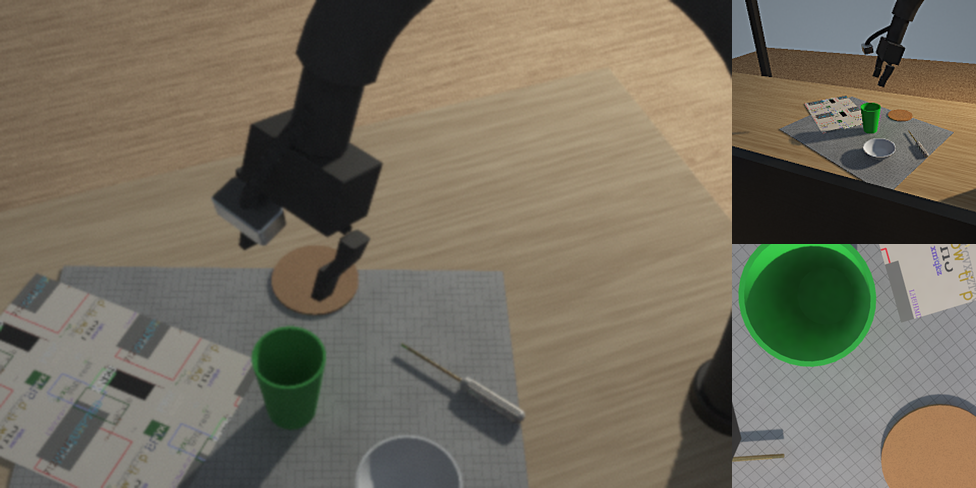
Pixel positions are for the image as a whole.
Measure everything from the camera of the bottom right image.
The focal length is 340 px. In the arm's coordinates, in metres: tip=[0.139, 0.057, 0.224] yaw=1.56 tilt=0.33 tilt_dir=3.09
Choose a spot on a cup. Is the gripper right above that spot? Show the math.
Cup: pixel (807, 297)
Going straight down, the gripper lands at: (863, 334)
Error right in the picture ≈ -0.044 m
Error up in the picture ≈ 0.032 m
Picture right, in the arm's axes = (cos(yaw), sin(yaw)) = (cos(1.56), sin(1.56)) = (0.011, 1.000)
Picture up, in the arm's axes = (-sin(yaw), cos(yaw)) = (-1.000, 0.011)
Move = error right * picture right + error up * picture up = -0.044 * (0.011, 1.000) + 0.032 * (-1.000, 0.011) = (-0.032, -0.044) m
New position = tip + move = (0.139, 0.057) + (-0.032, -0.044) = (0.107, 0.013) m
Distance to move = sqrt((-0.032)^2 + (-0.044)^2) = 0.054 m
Lined up (within 0.02 m)? 0.054 >= 0.02, so no
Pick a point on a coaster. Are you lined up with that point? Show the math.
Coaster: pixel (938, 450)
Going straight down, the gripper lands at: (863, 334)
Error right in the picture ≈ 0.065 m
Error up in the picture ≈ -0.102 m
Picture right, in the arm's axes = (cos(yaw), sin(yaw)) = (cos(1.56), sin(1.56)) = (0.011, 1.000)
Picture up, in the arm's axes = (-sin(yaw), cos(yaw)) = (-1.000, 0.011)
Move = error right * picture right + error up * picture up = 0.065 * (0.011, 1.000) + (-0.102) * (-1.000, 0.011) = (0.103, 0.064) m
New position = tip + move = (0.139, 0.057) + (0.103, 0.064) = (0.242, 0.121) m
Distance to move = sqrt(0.103^2 + 0.064^2) = 0.121 m
Lined up (within 0.02 m)? 0.121 >= 0.02, so no
